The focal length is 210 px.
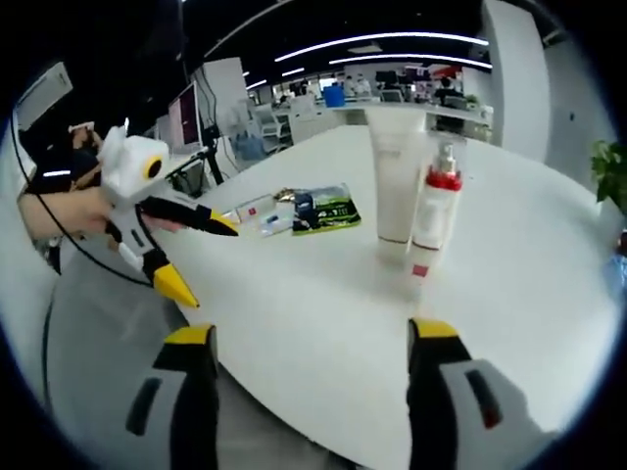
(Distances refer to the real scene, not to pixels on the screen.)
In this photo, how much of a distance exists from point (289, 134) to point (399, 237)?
346.0cm

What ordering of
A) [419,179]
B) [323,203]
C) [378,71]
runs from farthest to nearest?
1. [378,71]
2. [323,203]
3. [419,179]

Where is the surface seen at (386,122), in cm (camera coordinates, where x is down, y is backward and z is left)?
(-10.5, -16.5, -7.1)

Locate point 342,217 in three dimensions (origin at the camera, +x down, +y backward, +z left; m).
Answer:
(-0.027, -0.348, -0.052)

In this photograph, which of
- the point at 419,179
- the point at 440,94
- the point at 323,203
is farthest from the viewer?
the point at 440,94

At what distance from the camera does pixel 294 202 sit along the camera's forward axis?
1.389 feet

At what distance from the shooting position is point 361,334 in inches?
7.36

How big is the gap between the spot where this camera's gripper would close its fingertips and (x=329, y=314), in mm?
92

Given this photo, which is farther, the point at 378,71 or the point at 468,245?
the point at 378,71

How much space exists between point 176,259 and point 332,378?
0.353 metres

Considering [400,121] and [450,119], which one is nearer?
[400,121]

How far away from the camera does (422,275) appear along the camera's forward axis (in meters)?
0.174

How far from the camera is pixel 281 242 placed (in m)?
0.329

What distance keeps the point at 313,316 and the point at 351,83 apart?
5579 mm

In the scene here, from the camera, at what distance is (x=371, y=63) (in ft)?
12.272

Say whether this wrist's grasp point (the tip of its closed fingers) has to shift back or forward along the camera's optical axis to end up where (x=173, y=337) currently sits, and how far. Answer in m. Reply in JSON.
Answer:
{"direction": "back", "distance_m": 0.049}

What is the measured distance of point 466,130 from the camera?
6.808 feet

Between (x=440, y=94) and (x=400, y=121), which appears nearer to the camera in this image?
(x=400, y=121)

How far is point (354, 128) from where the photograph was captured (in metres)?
0.977

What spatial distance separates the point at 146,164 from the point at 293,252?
23.1 cm

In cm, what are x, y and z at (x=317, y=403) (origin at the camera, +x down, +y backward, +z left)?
(15.2, -13.7, -0.5)

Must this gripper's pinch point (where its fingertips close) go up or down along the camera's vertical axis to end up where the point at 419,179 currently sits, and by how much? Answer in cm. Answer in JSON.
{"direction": "up", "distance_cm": 11.0}

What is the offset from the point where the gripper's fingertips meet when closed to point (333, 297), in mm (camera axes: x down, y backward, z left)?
(18, -103, -14)

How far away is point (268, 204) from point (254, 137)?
3494 millimetres

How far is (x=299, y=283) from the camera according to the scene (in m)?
0.257

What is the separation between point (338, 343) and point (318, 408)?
0.072 m

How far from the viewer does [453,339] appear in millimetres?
63
